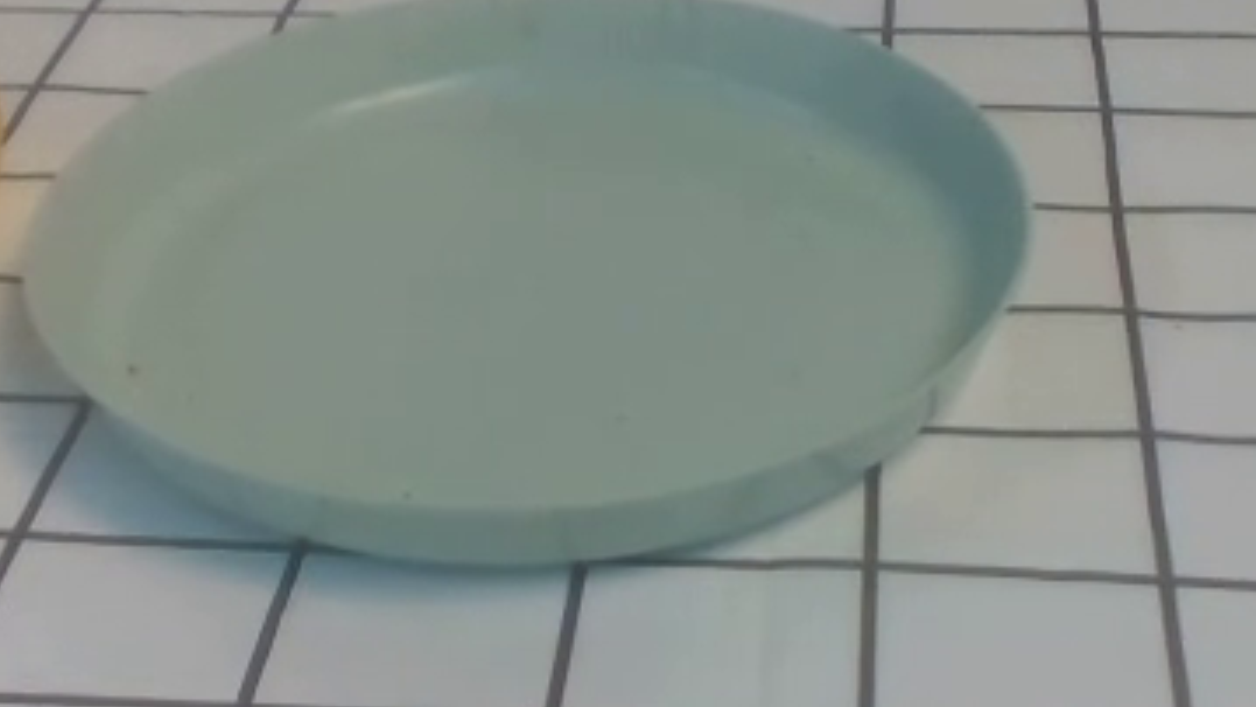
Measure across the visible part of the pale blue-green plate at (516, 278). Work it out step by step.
True size ~ 18.7 cm
Edge pixels: (26, 276), (1012, 276)
Size in pixels = 1012 - 26 = 986 px
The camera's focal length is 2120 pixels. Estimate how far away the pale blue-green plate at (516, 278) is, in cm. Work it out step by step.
Distance = focal length * true size / size in pixels = 2120 * 18.7 / 986 = 40.2 cm
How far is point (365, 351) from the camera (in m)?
0.406
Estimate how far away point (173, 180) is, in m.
0.442
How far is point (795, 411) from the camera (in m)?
0.390
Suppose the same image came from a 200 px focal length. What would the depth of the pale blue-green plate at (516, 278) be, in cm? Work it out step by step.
Distance = focal length * true size / size in pixels = 200 * 18.7 / 986 = 3.8 cm
